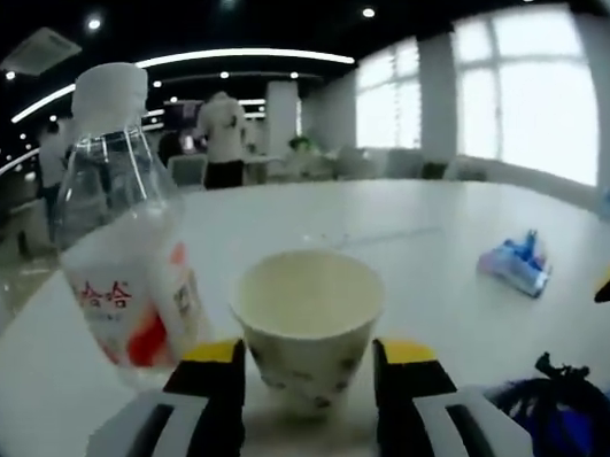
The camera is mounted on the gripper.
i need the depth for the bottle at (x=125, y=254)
That's 6.1 centimeters.
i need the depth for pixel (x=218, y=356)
That's 8.2 centimeters.
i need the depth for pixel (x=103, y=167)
That's 5.8 centimeters.
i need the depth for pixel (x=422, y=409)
That's 4.9 centimeters.
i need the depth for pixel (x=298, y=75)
That's 453.9 centimeters.
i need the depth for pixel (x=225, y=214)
That's 52.1 centimeters.
